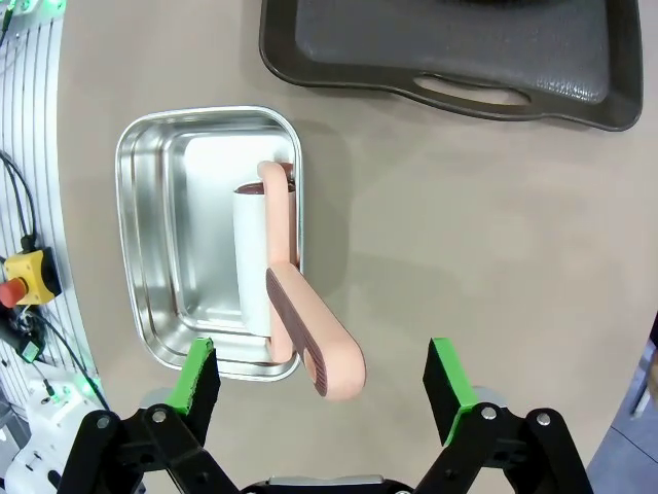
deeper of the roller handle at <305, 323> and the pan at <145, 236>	the pan
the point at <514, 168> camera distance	0.250 metres
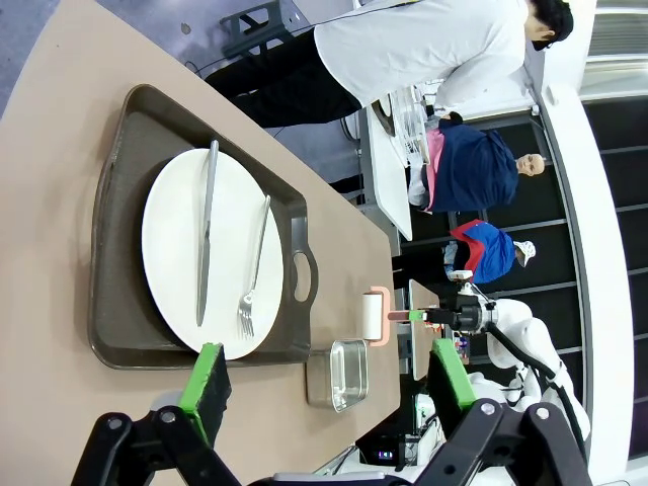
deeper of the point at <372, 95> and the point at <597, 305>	the point at <597, 305>
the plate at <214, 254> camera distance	0.431 metres
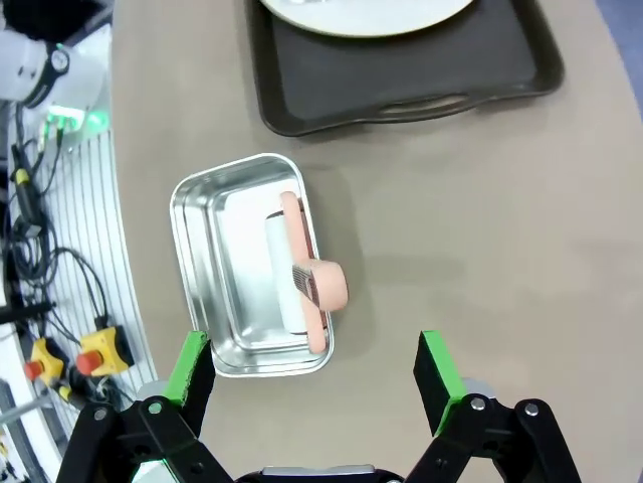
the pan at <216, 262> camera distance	0.356 metres
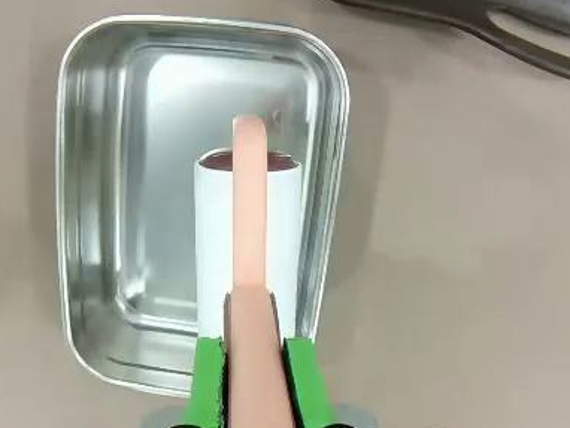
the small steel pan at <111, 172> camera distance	0.284 metres
